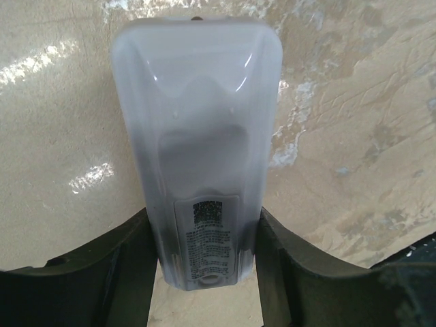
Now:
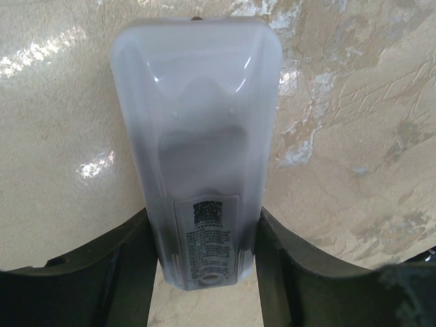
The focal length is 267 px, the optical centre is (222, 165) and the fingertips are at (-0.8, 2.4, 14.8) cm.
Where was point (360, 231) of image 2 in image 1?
[344, 228]
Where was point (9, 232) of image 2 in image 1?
[16, 232]
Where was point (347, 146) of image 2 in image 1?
[329, 148]
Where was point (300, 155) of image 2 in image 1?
[287, 157]
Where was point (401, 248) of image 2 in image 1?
[384, 245]
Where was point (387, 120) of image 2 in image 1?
[364, 124]
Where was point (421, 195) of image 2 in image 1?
[399, 194]
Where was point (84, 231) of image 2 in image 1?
[87, 231]
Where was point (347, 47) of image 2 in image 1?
[325, 59]
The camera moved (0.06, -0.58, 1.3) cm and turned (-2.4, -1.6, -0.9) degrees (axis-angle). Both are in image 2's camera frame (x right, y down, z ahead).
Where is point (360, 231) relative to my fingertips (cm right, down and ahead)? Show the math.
In image 1: (344, 228)
Lens distortion: small
Corrected for the turn = (344, 228) rotated by (2.4, 1.6, 0.9) degrees = (351, 219)
Disparity in y = 219 − 231 = -12 px
Pixels from centre = 219 − 165 = 54 px
Depth = (focal length × move down − pixels from centre × move ahead) / disparity = (267 × (-0.58) − 54 × 1.3) / (-12) = (-154.86 − 70.2) / (-12) = -225.06 / (-12) = 18.8 cm
Right of the camera = (x − centre x) × depth / focal length = (360 − 222) × 18.8 / 267 = 9.7 cm
Down from the camera = (y − centre y) × depth / focal length = (231 − 165) × 18.8 / 267 = 4.6 cm
From the fingertips = (right, down, depth) − fingertips = (9.7, 4.6, 18.8) − (-0.8, 2.4, 14.8) = (10.5, 2.2, 4.0) cm
If I closed now, would that point be between the fingertips? no
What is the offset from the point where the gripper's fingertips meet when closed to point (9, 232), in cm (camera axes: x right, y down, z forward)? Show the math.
In image 1: (16, 232)
Lens distortion: small
Corrected for the turn = (16, 232) rotated by (2.4, 1.6, 0.9) degrees = (29, 216)
Disparity in x = 29 − 9 = 20 px
Pixels from centre = 29 − 222 = -193 px
Depth = (focal length × move right − pixels from centre × move ahead) / disparity = (267 × 0.06 − (-193) × 1.3) / 20 = (16.02 − (-250.9)) / 20 = 266.92 / 20 = 13.3 cm
Right of the camera ≈ -10.8 cm
Down from the camera ≈ 3.4 cm
From the fingertips = (right, down, depth) − fingertips = (-10.8, 3.4, 13.3) − (-0.8, 2.4, 14.8) = (-10.0, 1.0, -1.5) cm
If I closed now, would that point be between the fingertips? no
